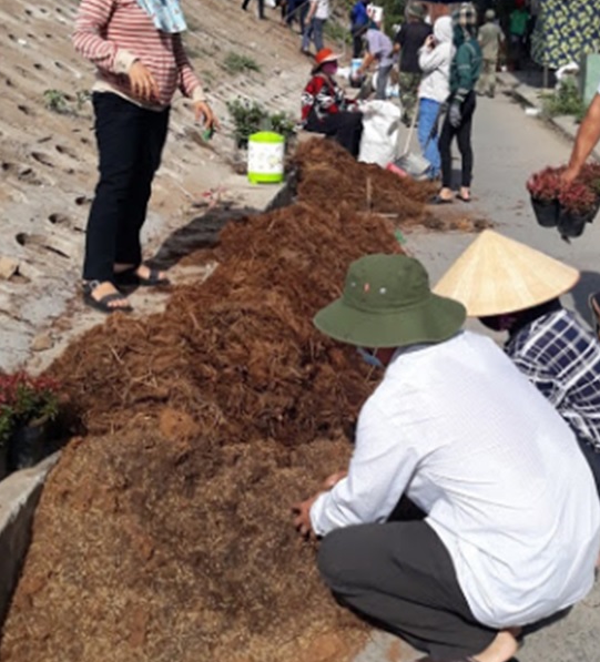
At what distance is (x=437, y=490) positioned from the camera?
10.0 feet

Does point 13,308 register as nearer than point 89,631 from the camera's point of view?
No

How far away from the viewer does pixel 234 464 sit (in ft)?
13.0

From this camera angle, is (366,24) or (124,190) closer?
(124,190)

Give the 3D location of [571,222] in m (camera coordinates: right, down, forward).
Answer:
(1.45, -0.58, 5.42)

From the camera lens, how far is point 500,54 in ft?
105

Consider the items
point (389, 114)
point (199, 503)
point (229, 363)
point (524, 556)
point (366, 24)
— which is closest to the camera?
point (524, 556)

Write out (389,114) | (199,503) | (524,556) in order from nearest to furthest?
(524,556)
(199,503)
(389,114)

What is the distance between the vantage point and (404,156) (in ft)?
37.3

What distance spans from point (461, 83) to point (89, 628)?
7.69 m

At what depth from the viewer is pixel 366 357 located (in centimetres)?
312

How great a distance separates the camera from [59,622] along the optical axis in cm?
332

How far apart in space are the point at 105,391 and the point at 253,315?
84 centimetres

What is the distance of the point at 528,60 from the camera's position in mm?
32318

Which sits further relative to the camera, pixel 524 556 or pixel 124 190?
pixel 124 190

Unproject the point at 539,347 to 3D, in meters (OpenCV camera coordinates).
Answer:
(0.81, 0.06, 3.45)

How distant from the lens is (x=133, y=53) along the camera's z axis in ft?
16.7

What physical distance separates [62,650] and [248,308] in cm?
189

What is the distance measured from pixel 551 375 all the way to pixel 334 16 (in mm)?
43295

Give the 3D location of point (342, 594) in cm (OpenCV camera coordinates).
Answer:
(14, 86, 337)

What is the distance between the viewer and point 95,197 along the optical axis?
517 centimetres

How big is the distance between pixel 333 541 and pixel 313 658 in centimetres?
38

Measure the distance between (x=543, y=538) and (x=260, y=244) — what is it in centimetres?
360
